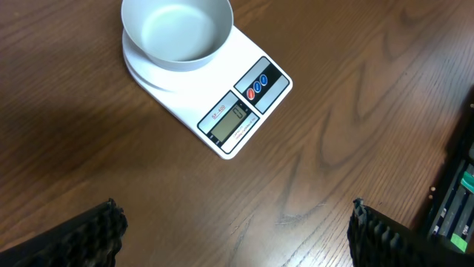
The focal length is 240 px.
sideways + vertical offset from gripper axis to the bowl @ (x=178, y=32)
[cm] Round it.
left by 8 centimetres and up by 5 centimetres
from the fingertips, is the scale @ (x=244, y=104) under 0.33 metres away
yes
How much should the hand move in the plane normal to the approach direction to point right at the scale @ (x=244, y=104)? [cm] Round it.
right by 1 centimetre, down by 4 centimetres
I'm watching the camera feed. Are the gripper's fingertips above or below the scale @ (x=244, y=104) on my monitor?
below
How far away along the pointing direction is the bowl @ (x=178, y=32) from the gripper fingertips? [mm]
259 millimetres
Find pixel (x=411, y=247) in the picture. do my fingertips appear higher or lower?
higher
